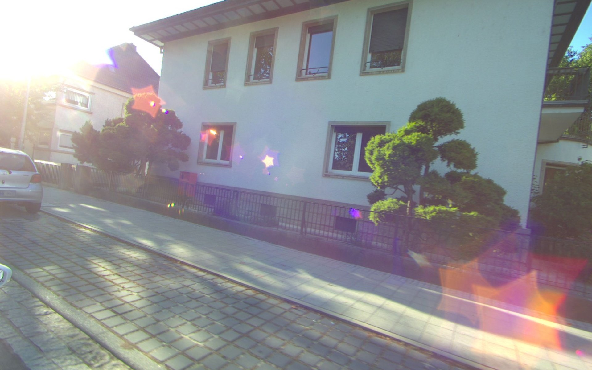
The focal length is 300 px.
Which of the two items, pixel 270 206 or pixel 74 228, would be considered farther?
pixel 270 206

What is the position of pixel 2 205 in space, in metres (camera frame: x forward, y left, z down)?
(8.22, 7.97, 0.32)

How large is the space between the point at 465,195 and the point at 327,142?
510cm

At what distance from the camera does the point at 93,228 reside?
264 inches

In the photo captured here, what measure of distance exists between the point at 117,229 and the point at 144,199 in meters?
5.57

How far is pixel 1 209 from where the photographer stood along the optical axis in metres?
7.74

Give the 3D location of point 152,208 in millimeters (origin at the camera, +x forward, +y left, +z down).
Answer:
(9781, 4672, 461)

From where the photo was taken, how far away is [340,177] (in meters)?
9.67

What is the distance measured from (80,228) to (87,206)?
3173mm

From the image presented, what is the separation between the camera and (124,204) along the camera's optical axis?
1063 centimetres

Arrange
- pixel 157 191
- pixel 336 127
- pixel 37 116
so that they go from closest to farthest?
1. pixel 336 127
2. pixel 157 191
3. pixel 37 116

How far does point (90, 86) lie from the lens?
22.4 m

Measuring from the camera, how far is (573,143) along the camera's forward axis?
1159 cm

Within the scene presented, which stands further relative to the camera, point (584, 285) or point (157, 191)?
point (157, 191)

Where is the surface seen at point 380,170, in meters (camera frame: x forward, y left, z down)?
(6.18, -1.68, -0.44)

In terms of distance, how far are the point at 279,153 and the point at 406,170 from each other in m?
5.90

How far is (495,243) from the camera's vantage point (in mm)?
5278

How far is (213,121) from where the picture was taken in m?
12.8

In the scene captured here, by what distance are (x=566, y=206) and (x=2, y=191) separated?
541 inches

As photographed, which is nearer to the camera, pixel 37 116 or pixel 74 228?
pixel 74 228

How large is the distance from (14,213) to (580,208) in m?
13.9

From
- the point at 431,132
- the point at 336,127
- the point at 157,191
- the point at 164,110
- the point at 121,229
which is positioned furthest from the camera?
the point at 157,191

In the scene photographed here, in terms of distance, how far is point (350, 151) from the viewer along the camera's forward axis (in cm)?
1531
